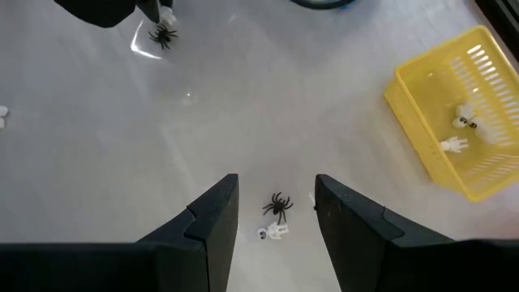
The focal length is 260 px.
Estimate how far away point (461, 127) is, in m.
0.310
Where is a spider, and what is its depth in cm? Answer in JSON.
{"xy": [278, 206], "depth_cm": 29.7}
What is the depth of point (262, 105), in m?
0.314
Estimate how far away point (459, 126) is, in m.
0.305
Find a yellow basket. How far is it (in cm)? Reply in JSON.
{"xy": [462, 73], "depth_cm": 30.6}
